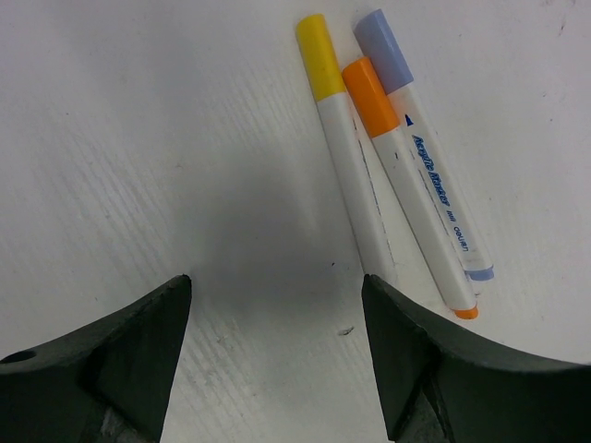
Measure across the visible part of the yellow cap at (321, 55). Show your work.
Physical span ≈ 1.2 cm
Opposite edges: (304, 61), (333, 52)
Span in the image = √((333 − 304)² + (61 − 52)²) = 30 px
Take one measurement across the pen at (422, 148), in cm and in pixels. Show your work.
Physical span ≈ 1.1 cm
Opposite edges: (412, 154), (438, 142)
Span in the image = √((438 − 412)² + (154 − 142)²) = 29 px
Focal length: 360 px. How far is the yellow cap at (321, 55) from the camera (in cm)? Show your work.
Distance from the camera = focal length × physical span ÷ span in the image = 360 × 1.2 ÷ 30 = 14.4 cm
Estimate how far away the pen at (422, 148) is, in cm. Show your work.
Distance from the camera = focal length × physical span ÷ span in the image = 360 × 1.1 ÷ 29 = 13.7 cm
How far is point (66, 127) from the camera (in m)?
0.141
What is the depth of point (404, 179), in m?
0.148
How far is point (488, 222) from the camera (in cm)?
16.2
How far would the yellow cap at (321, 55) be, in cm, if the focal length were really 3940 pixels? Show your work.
Distance from the camera = focal length × physical span ÷ span in the image = 3940 × 1.2 ÷ 30 = 157.6 cm
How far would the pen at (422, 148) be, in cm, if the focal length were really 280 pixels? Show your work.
Distance from the camera = focal length × physical span ÷ span in the image = 280 × 1.1 ÷ 29 = 10.6 cm
